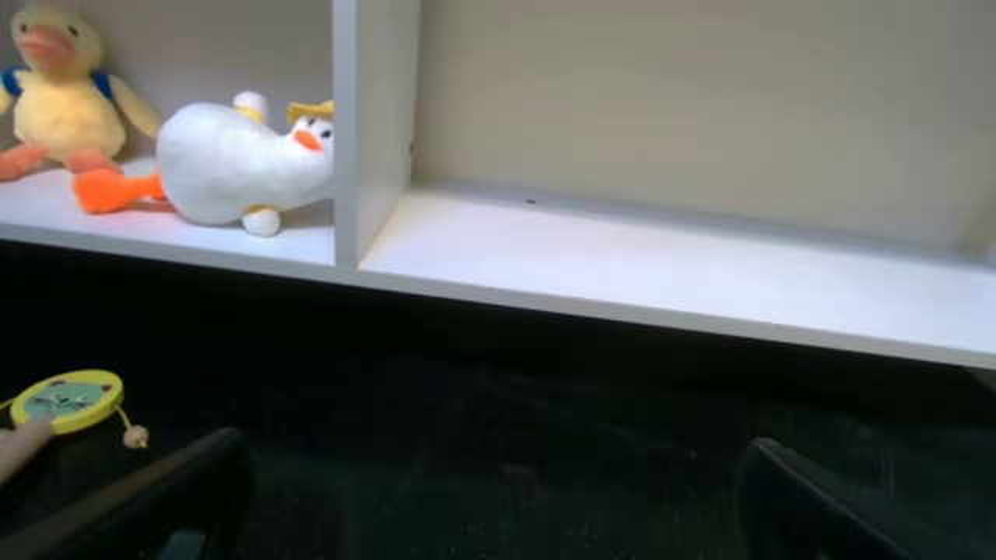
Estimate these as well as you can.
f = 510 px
If this image were projected onto a thin screen and watched from in front of the screen, would the yellow plush duck @ (59, 92) appear to the right or left of the white plush duck @ (243, 173)?
left
If the gripper pulled the yellow plush duck @ (59, 92) sideways toward itself, which way would the yellow plush duck @ (59, 92) slide, right or left, from the camera's view?
right
